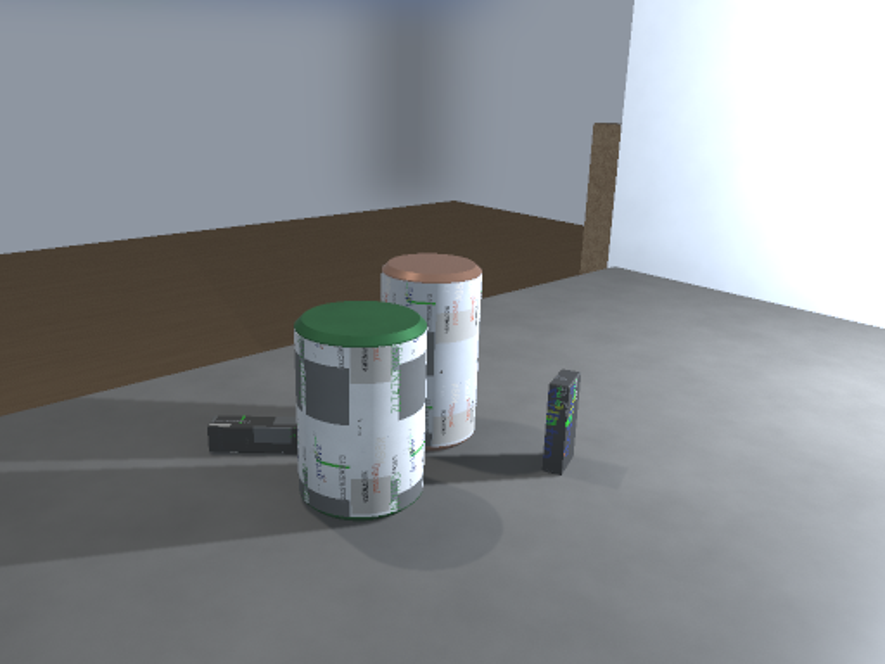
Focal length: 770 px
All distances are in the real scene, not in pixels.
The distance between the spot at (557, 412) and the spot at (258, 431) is 0.193 m.
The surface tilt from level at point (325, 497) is 90°.
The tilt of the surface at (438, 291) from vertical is 1°.
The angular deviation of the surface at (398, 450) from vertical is 0°.
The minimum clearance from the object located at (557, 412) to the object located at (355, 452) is 0.080 m.
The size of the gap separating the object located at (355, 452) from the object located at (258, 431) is 0.021 m.
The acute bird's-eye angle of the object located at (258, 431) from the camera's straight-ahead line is 88°.
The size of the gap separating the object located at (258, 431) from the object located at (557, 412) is 0.150 m.
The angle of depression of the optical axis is 19°.
